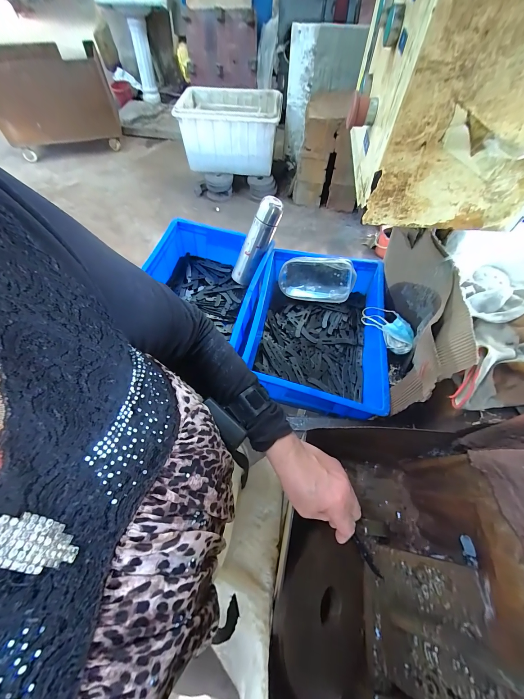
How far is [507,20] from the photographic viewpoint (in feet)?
0.68

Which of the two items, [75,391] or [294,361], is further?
[294,361]

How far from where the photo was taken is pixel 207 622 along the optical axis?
0.20 metres

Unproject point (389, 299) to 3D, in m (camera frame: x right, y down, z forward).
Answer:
(0.326, -0.128, 0.679)

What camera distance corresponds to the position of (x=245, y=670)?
15.37 inches

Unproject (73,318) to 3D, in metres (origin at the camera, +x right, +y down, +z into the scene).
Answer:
(-0.121, -0.020, 0.170)

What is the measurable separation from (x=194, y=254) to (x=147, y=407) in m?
0.72

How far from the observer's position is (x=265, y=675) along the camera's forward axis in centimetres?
34.9

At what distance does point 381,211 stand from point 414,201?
0.123 ft

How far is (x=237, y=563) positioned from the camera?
44.2 cm

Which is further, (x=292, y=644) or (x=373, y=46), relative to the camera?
(x=373, y=46)

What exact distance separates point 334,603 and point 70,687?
401mm

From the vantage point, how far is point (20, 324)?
0.463 ft

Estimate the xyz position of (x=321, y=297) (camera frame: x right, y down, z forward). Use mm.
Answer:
(162, -141, 726)

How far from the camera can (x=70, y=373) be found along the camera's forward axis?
6.25 inches

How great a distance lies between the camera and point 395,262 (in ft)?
1.98

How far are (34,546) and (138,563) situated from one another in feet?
0.19

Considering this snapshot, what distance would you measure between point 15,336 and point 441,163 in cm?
41.1

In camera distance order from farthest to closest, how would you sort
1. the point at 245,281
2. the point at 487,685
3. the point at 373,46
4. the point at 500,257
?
the point at 245,281
the point at 500,257
the point at 373,46
the point at 487,685

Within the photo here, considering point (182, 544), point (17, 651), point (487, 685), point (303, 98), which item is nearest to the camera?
point (17, 651)

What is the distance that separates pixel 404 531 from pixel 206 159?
2.19m

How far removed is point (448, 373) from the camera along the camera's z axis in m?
0.38

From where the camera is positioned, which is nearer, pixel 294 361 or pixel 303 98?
pixel 294 361
